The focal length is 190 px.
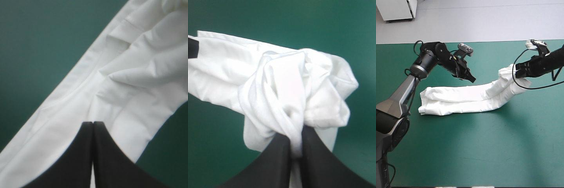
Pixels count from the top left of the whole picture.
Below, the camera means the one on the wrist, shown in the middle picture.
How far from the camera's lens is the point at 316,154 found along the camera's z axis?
0.269ft

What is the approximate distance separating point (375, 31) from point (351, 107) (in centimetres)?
10.8

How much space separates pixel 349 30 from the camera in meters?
0.275

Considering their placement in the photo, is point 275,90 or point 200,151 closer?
point 275,90

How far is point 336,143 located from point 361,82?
0.092 metres

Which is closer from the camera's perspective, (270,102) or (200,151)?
(270,102)

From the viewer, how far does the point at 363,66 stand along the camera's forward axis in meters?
0.262

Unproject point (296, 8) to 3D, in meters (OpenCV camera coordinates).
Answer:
(0.025, -0.147, 0.327)

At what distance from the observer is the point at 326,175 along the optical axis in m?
0.067

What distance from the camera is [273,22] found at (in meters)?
0.352

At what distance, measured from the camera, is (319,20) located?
302 millimetres

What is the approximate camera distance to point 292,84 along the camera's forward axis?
0.113 metres

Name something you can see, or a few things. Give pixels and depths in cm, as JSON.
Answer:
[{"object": "cloth", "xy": [294, 94], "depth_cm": 11.1}]

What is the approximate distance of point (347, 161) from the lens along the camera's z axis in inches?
10.54

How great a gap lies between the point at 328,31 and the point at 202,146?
344 millimetres

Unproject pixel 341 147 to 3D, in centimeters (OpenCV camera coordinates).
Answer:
(8.4, 7.5, 27.3)

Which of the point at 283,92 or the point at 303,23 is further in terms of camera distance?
the point at 303,23

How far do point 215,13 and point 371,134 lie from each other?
0.402 metres
